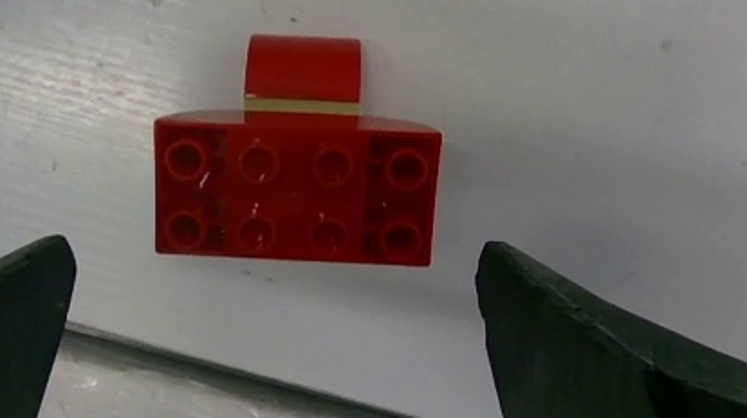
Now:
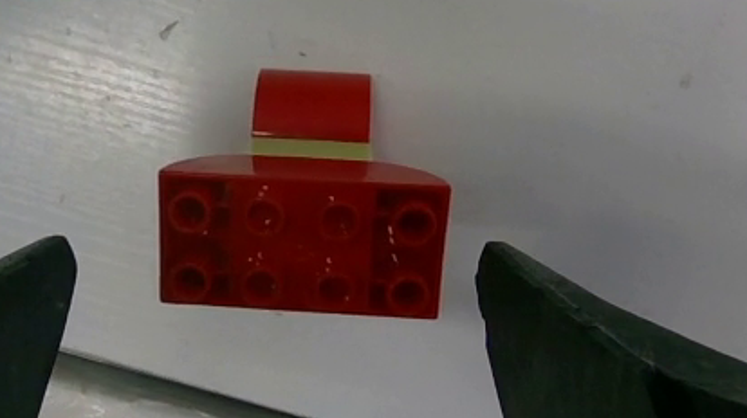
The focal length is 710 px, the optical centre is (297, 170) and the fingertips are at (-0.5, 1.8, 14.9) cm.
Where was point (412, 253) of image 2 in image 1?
[404, 198]
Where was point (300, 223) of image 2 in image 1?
[294, 169]
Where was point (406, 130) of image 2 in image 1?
[397, 99]
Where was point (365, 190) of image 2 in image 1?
[358, 137]
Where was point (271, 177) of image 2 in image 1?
[265, 127]
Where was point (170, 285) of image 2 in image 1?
[165, 234]
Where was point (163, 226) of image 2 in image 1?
[159, 174]
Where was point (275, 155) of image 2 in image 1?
[268, 111]
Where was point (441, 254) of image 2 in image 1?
[432, 200]
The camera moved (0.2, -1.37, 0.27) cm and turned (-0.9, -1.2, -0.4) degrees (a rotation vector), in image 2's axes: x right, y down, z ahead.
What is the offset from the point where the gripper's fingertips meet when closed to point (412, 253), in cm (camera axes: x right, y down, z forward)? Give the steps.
In image 1: (404, 198)
Lens distortion: small
Without the rotation = (404, 198) rotated by (0.9, 1.2, 0.4) degrees = (419, 188)
Shift in y = 188 − 253 = -65 px
Pixels from centre = 188 − 170 = 18 px
Depth = (focal length × move down − pixels from centre × move ahead) ÷ shift = (710 × (-1.37) − 18 × 0.27) ÷ (-65) = (-972.7 − 4.86) ÷ (-65) = -977.56 ÷ (-65) = 15.0 cm
Right of the camera = (x − centre x) × depth ÷ focal length = (412 − 297) × 15.0 ÷ 710 = 2.4 cm
Down from the camera = (y − centre y) × depth ÷ focal length = (253 − 170) × 15.0 ÷ 710 = 1.8 cm
From the fingertips = (right, down, depth) − fingertips = (2.4, 1.8, 15.0) − (-0.5, 1.8, 14.9) = (2.9, 0.0, 0.1) cm
Is that point where the fingertips would close? maybe
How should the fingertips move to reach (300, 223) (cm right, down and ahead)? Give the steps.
In image 1: (294, 169)
Lens distortion: small
Without the rotation = (294, 169) rotated by (0.9, 1.2, 0.4) degrees = (309, 158)
Shift in y = 158 − 223 = -65 px
Pixels from centre = 158 − 170 = -12 px
Depth = (focal length × move down − pixels from centre × move ahead) ÷ shift = (710 × (-1.37) − (-12) × 0.27) ÷ (-65) = (-972.7 − (-3.24)) ÷ (-65) = -969.46 ÷ (-65) = 14.9 cm
Right of the camera = (x − centre x) × depth ÷ focal length = (300 − 297) × 14.9 ÷ 710 = 0.1 cm
Down from the camera = (y − centre y) × depth ÷ focal length = (223 − 170) × 14.9 ÷ 710 = 1.1 cm
From the fingertips = (right, down, depth) − fingertips = (0.1, 1.1, 14.9) − (-0.5, 1.8, 14.9) = (0.6, -0.7, 0.0) cm
Is that point where the fingertips would close? maybe
